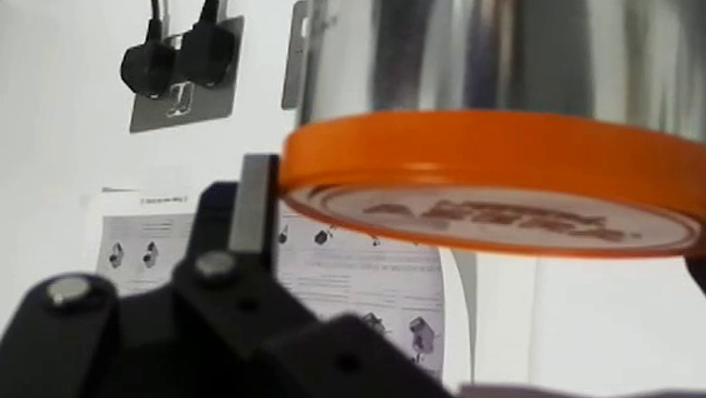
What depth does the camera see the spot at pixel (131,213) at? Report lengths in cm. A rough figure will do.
roughly 76cm
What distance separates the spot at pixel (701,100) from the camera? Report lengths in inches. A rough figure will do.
roughly 5in
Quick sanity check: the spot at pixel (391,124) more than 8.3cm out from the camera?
yes
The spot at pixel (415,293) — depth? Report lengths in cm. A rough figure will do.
roughly 50cm
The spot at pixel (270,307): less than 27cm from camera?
yes
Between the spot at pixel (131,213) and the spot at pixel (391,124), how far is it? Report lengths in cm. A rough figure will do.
roughly 66cm
